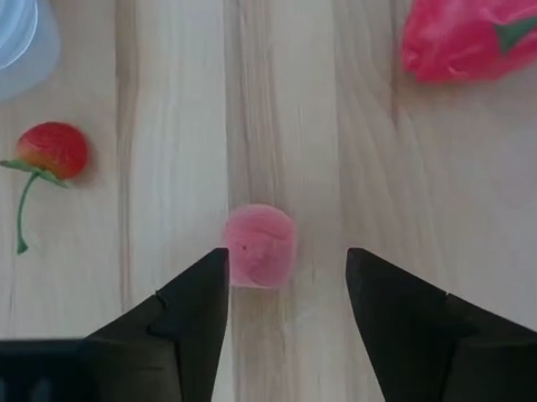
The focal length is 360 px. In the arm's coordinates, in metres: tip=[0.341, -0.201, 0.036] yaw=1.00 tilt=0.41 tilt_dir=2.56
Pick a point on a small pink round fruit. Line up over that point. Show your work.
Small pink round fruit: pixel (258, 233)
Going straight down, the gripper lands at: (286, 260)
Offset right in the picture ≈ -0.010 m
Offset up in the picture ≈ 0.009 m
Picture right, in the arm's axes = (cos(yaw), sin(yaw)) = (cos(1.00), sin(1.00)) = (0.540, 0.841)
Picture up, in the arm's axes = (-sin(yaw), cos(yaw)) = (-0.841, 0.540)
Move = offset right × picture right + offset up × picture up = -0.010 × (0.540, 0.841) + 0.009 × (-0.841, 0.540) = (-0.013, -0.004) m
Target = tip + move = (0.341, -0.201) + (-0.013, -0.004) = (0.328, -0.205) m
Length of the move = √((-0.013)² + (-0.004)²) = 0.014 m
Lined up before the move (within 0.02 m)? 0.014 < 0.02, so yes
